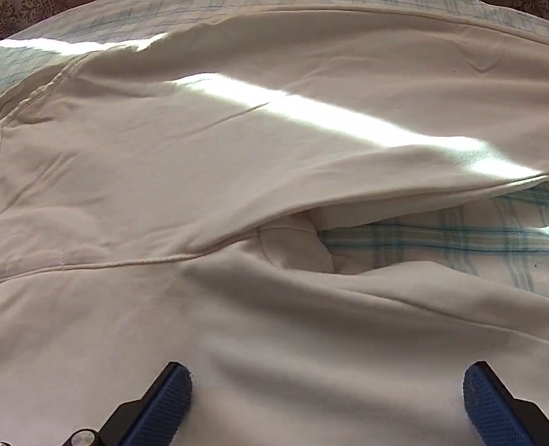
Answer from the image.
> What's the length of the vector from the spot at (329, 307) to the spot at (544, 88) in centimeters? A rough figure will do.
27
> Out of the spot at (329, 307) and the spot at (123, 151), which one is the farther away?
spot at (123, 151)
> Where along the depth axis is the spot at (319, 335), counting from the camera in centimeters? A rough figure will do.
11
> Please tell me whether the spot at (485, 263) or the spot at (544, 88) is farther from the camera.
spot at (544, 88)
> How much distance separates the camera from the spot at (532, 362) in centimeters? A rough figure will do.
10
